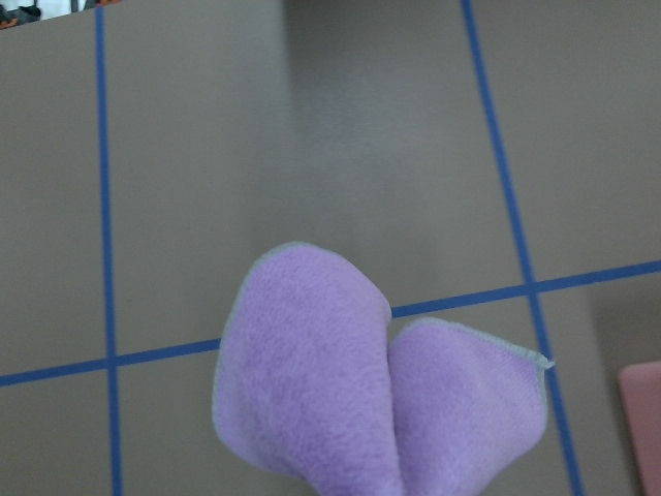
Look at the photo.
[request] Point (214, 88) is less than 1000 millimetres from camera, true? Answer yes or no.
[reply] yes
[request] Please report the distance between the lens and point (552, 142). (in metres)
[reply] Looking through the camera, point (552, 142) is about 0.462 metres away.
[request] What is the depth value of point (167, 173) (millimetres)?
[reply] Point (167, 173) appears at a camera distance of 494 millimetres.
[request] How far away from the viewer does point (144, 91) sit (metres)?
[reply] The distance from the camera to point (144, 91) is 0.516 metres.
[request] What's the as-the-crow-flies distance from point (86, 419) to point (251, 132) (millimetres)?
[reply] The segment joining point (86, 419) and point (251, 132) has a length of 323 millimetres.
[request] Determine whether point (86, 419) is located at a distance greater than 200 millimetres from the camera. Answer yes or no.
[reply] yes
